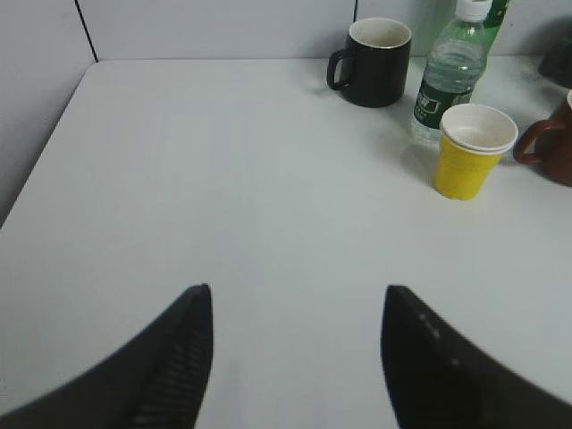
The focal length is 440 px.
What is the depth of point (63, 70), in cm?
60.4
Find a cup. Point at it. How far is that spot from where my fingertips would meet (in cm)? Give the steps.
Where the fingertips would meet: at (296, 329), depth: about 12.0 cm
Cup: at (374, 57), depth: about 54.7 cm
Ahead = object depth - fingertip depth = 54.7 - 12.0 = 42.7 cm
Right of the fingertips: about 10.6 cm
Down from the fingertips: about -21.1 cm
Total distance = sqrt(ahead^2 + right^2 + down^2) = sqrt(42.7^2 + 10.6^2 + (-21.1)^2) = 48.8 cm
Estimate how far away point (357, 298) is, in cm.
39.2
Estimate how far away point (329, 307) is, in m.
0.385
